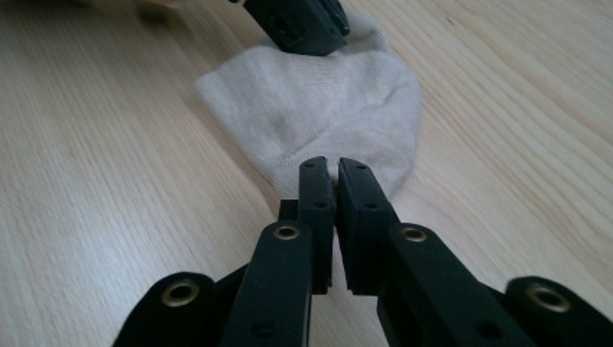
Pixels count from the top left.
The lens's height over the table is 4.5 inches.
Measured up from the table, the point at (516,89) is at 0.0 inches.
